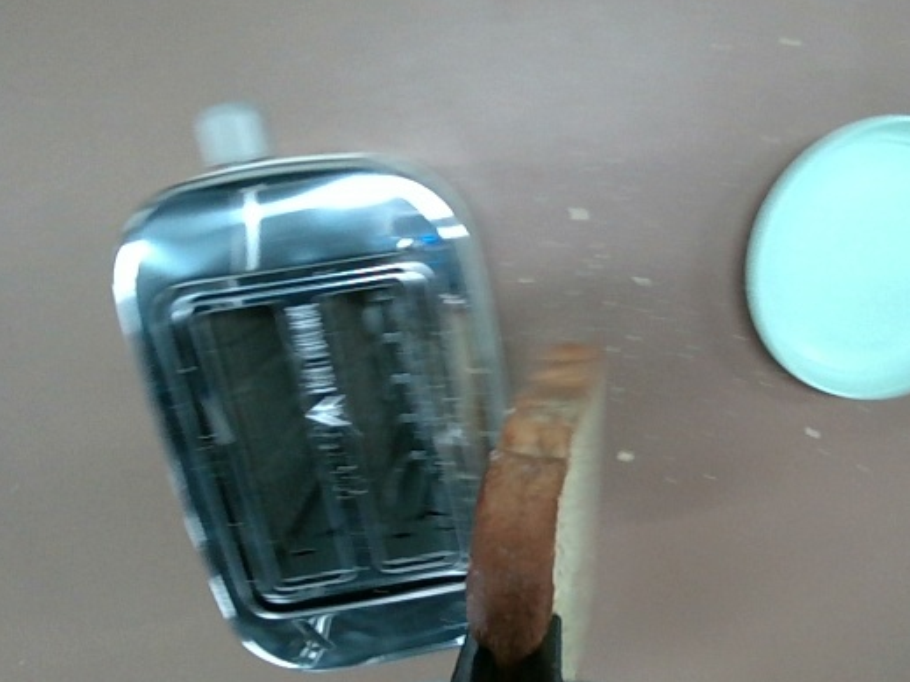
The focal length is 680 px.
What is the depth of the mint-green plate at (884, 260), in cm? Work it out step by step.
Physical span: about 20.0 cm
Edge pixels: (884, 116), (884, 397)
Span in pixels = 397 - 116 = 281 px
Distance = focal length * physical span / span in pixels = 680 * 20.0 / 281 = 48.4 cm
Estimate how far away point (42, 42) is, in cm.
40.2
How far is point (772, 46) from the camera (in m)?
0.45
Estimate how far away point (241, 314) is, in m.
0.29
